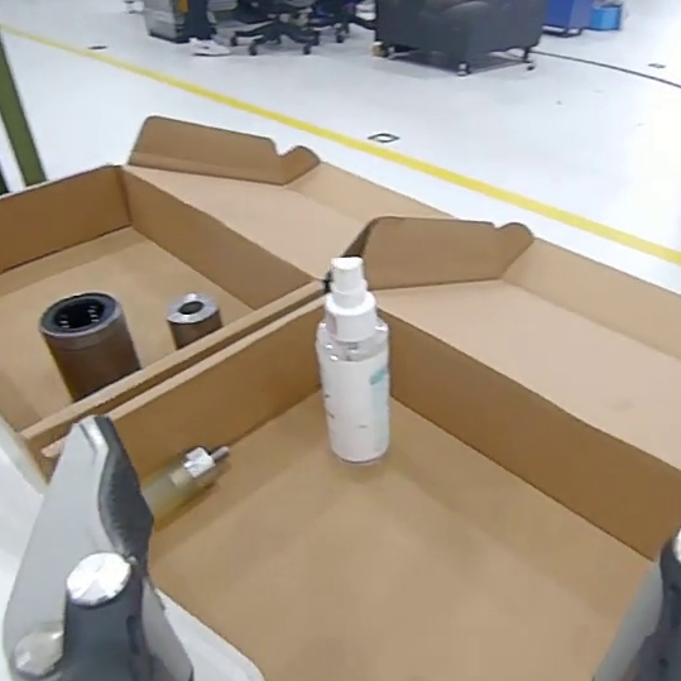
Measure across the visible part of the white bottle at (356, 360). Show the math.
Real span ≈ 3.9 cm
Opposite edges: (319, 360), (388, 360)
Apparent span = 388 - 319 = 69 px
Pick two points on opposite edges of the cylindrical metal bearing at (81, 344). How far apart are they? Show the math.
Real span ≈ 4.8 cm
Opposite edges: (54, 358), (125, 323)
Apparent span = √((125 - 54)² + (358 - 323)²) = 79 px
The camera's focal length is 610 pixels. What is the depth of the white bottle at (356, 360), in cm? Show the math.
Distance from the camera = focal length × real span / apparent span = 610 × 3.9 / 69 = 34.5 cm
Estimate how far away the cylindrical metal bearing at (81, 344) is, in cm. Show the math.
Distance from the camera = focal length × real span / apparent span = 610 × 4.8 / 79 = 37.1 cm
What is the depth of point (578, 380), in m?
0.374
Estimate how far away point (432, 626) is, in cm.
30.9
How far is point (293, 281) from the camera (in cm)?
45.3
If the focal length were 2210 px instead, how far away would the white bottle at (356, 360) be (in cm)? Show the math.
Distance from the camera = focal length × real span / apparent span = 2210 × 3.9 / 69 = 124.9 cm
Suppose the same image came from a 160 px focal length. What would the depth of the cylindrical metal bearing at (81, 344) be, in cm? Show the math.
Distance from the camera = focal length × real span / apparent span = 160 × 4.8 / 79 = 9.7 cm
